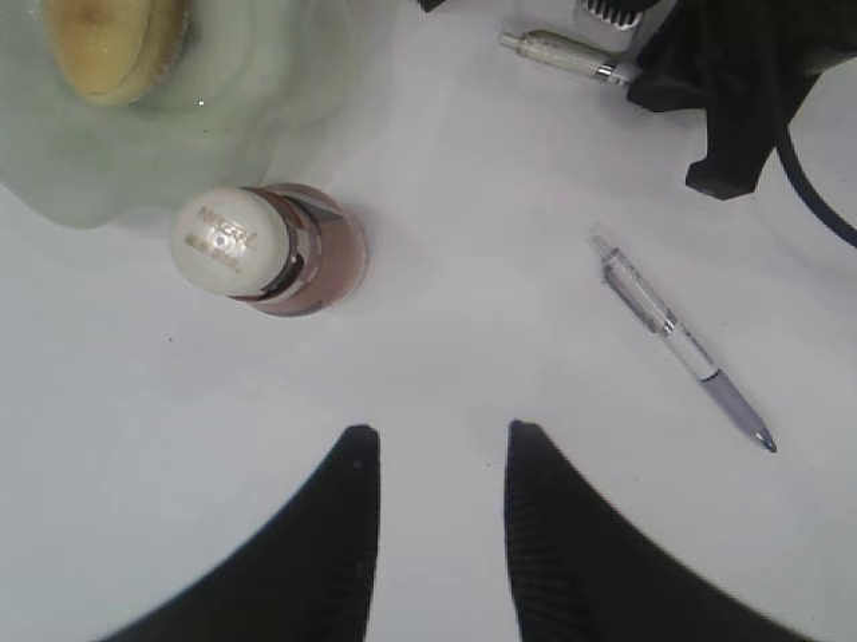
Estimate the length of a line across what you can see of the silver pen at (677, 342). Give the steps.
Real size ≈ 14.9 cm
Opposite edges: (590, 240), (771, 451)
Apparent size = √((771 − 590)² + (451 − 240)²) = 278 px
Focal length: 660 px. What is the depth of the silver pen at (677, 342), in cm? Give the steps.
Distance = focal length × real size / apparent size = 660 × 14.9 / 278 = 35.4 cm
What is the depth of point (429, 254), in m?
0.354
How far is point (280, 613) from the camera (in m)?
0.065
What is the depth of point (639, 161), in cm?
35.2
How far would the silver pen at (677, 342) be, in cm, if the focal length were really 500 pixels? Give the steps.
Distance = focal length × real size / apparent size = 500 × 14.9 / 278 = 26.8 cm
